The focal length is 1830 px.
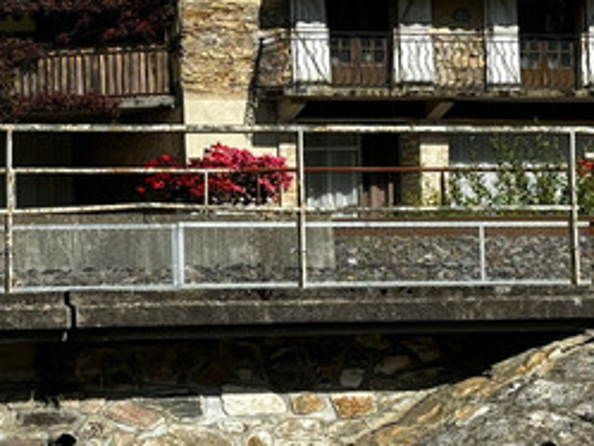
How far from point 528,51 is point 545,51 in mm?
314

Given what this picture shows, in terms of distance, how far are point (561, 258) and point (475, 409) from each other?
212 cm

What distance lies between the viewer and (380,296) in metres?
12.0

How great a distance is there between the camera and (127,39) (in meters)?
29.8

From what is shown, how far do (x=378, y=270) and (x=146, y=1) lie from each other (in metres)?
17.4

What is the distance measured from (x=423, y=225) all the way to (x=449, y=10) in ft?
58.2

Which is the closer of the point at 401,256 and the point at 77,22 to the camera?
the point at 401,256

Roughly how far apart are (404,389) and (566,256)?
2.12 meters

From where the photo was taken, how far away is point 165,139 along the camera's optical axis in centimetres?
2946

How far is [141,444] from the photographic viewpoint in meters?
11.8

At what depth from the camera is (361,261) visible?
13.0 m

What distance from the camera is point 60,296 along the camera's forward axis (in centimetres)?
1139

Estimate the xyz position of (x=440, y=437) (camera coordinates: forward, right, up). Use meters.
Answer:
(11.73, 0.91, -1.37)

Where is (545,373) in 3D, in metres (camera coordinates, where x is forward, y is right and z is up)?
(12.23, 1.65, -1.00)

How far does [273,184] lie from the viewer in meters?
18.2

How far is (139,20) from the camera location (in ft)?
96.8

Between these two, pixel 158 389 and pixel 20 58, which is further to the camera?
pixel 20 58

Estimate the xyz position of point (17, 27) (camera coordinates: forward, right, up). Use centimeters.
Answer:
(3137, -481, 337)

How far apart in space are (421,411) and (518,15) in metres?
19.3

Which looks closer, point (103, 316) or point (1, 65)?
point (103, 316)

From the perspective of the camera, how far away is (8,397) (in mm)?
11563
